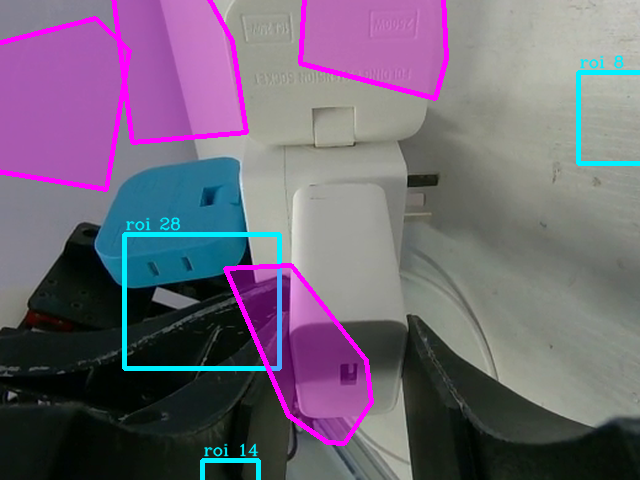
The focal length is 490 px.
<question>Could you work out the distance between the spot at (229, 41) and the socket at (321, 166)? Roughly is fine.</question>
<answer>The estimated distance from the socket at (321, 166) to the spot at (229, 41) is 5 cm.</answer>
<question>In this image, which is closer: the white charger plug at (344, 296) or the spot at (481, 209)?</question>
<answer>The white charger plug at (344, 296) and the spot at (481, 209) differ in depth, and the closer of them is the white charger plug at (344, 296).</answer>
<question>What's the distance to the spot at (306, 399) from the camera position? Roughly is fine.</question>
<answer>The camera is separated from the spot at (306, 399) by 15 cm.</answer>
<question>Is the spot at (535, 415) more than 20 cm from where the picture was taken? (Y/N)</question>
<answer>N.</answer>
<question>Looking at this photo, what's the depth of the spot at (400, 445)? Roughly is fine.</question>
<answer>The distance between the camera and the spot at (400, 445) comes out to 34 cm.</answer>
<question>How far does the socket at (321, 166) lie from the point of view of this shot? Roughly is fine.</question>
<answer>The socket at (321, 166) sits 17 cm from the camera.</answer>
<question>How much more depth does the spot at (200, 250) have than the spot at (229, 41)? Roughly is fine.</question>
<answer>The range offset of the spot at (200, 250) beyond the spot at (229, 41) is 3 cm.</answer>
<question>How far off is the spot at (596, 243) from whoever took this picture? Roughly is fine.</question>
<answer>The spot at (596, 243) lies at roughly 15 cm from the camera.</answer>
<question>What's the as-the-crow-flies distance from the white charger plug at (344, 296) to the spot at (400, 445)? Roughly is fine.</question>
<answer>The straight-line distance between the white charger plug at (344, 296) and the spot at (400, 445) is 26 cm.</answer>
